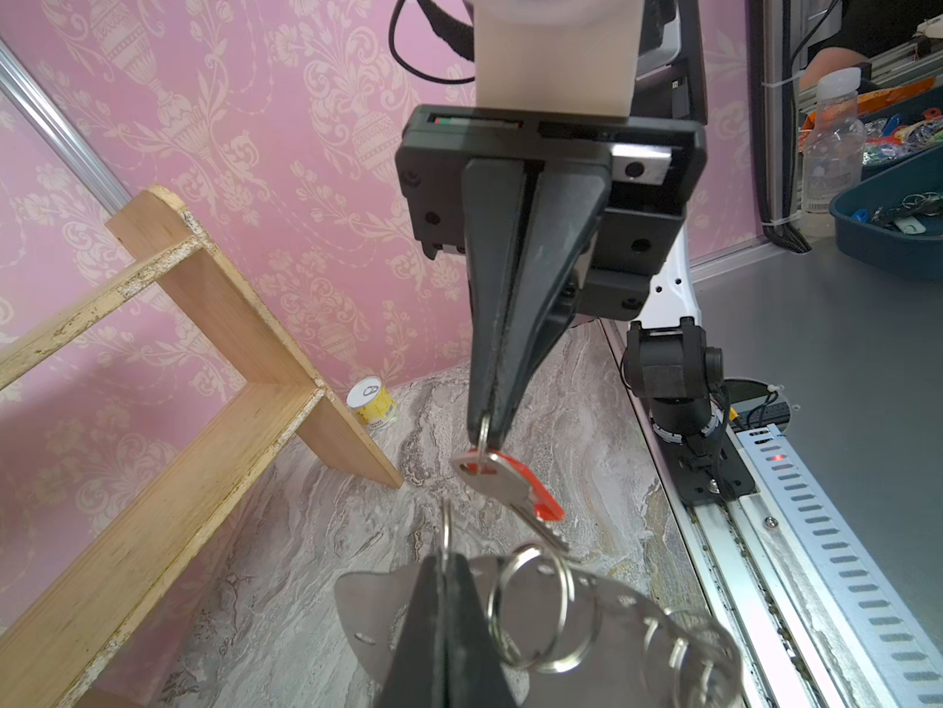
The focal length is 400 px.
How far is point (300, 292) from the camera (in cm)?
80.4
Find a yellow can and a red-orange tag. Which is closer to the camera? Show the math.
Yellow can: pixel (370, 399), depth: about 73.8 cm
Red-orange tag: pixel (543, 502), depth: about 11.7 cm
Comparison: 11.7 < 73.8
Closer: red-orange tag
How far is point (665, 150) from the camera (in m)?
0.13
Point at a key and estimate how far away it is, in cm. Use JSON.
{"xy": [507, 482], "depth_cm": 11.5}
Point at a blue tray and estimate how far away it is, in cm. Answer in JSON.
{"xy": [873, 244], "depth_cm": 50.0}
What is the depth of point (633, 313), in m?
0.16
